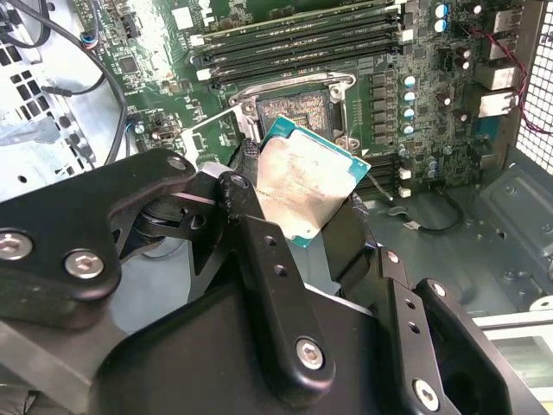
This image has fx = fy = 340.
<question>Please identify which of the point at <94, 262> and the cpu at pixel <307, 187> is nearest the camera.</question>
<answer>the point at <94, 262></answer>
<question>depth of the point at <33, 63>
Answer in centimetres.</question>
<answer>roughly 27.8 centimetres</answer>
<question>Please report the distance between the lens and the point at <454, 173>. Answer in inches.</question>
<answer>roughly 12.5 inches</answer>
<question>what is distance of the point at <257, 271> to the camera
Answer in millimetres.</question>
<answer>roughly 75 millimetres</answer>
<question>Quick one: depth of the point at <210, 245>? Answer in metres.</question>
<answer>roughly 0.108 metres</answer>
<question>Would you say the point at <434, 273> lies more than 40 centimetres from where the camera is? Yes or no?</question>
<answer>no</answer>
